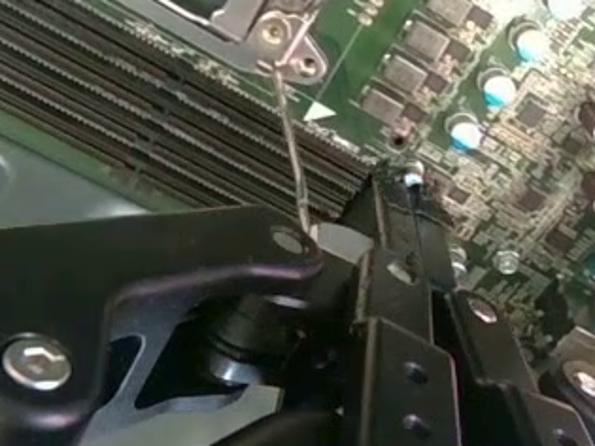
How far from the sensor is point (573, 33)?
19.0 cm

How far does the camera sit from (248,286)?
10.2cm

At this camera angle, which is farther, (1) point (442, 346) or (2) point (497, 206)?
(2) point (497, 206)

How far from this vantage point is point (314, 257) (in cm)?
11.1

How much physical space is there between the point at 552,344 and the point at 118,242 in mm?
158

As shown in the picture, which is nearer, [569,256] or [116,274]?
[116,274]

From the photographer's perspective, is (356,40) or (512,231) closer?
(356,40)

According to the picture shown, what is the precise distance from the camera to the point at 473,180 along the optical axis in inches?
8.43

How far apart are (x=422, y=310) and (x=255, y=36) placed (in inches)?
4.10

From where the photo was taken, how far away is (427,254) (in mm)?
136

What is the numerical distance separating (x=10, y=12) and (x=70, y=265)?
137mm

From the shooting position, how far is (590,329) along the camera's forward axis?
0.688ft

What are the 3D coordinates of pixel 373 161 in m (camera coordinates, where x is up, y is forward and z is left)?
(0.017, 0.214, -0.022)

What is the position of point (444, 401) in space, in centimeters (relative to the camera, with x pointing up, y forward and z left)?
(-2.1, 8.8, -1.8)

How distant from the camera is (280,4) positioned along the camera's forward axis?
0.189 metres

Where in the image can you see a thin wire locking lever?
(291, 131)

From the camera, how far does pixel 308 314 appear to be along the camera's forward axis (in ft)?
0.364
